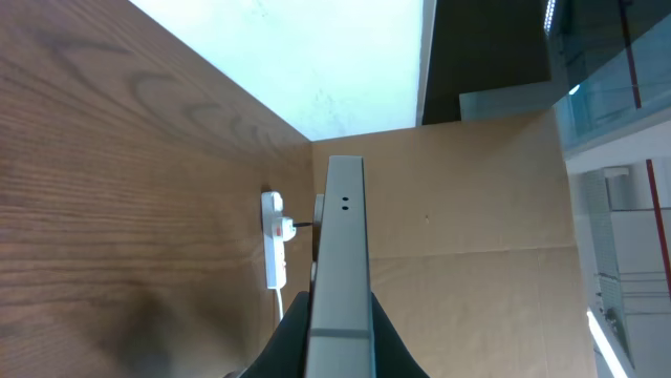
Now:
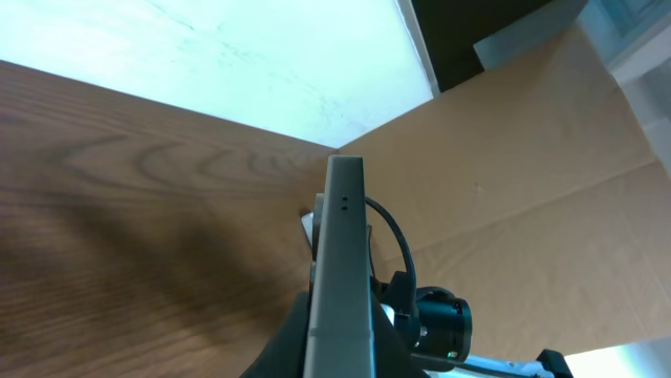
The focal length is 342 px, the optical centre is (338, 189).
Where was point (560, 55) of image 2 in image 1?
[531, 130]
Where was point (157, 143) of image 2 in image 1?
[155, 70]
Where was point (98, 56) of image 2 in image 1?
out of view
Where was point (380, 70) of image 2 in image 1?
[381, 84]
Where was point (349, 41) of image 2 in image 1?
[367, 47]
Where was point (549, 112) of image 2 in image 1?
[507, 176]
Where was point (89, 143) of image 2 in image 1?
[92, 44]
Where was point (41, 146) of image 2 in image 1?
[43, 27]
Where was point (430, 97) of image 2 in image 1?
[412, 125]
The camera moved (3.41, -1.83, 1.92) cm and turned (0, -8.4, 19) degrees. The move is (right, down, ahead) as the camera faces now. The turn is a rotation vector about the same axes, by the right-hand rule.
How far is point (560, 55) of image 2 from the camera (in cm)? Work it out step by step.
In image 1: (531, 130)
Lens distortion: small
Without the rotation = (531, 130) rotated by (0, 8.4, -19) degrees = (569, 50)
Disparity in x = 569 - 560 = 9 px, too small to triangulate
Estimated depth ≈ 91.2 cm
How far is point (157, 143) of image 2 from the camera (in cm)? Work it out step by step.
In image 1: (155, 70)
Lens distortion: small
Without the rotation = (155, 70) rotated by (0, 8.4, -19) degrees = (188, 132)
Disparity in x = 188 - 157 = 31 px
Pixels from centre = 188 - 338 = -150 px
Depth = (focal length * move right - pixels from centre * move ahead) / disparity = (342 * 3.41 - (-150) * 1.92) / 31 = (1166.22 - (-288)) / 31 = 1454.22 / 31 = 46.9 cm
